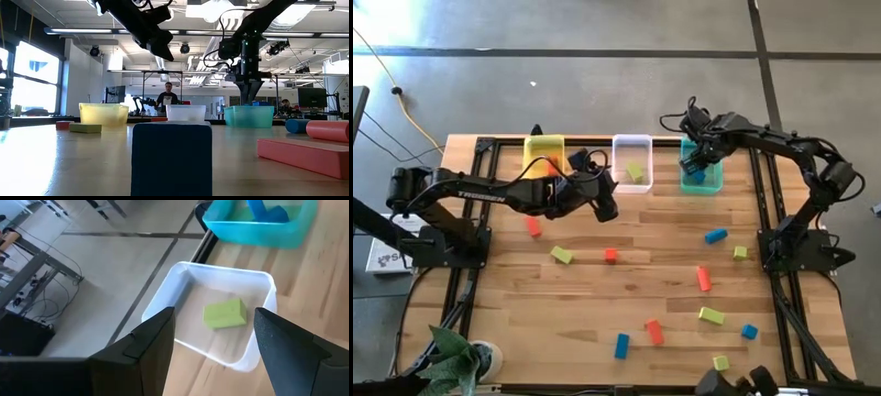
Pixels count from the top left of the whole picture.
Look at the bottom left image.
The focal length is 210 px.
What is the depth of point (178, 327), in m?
0.38
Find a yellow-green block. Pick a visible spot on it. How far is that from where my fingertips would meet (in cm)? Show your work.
Where the fingertips would meet: pixel (218, 318), depth ~ 11.0 cm
Yellow-green block: pixel (224, 313), depth ~ 31.4 cm
Ahead = object depth - fingertip depth = 31.4 - 11.0 = 20.4 cm
Right of the fingertips ~ 2.8 cm
Down from the fingertips ~ 2.9 cm
Straight-line distance = sqrt(ahead**2 + right**2 + down**2) = sqrt(20.4**2 + 2.8**2 + 2.9**2) = 20.8 cm
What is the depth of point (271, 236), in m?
0.35
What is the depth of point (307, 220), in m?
0.34
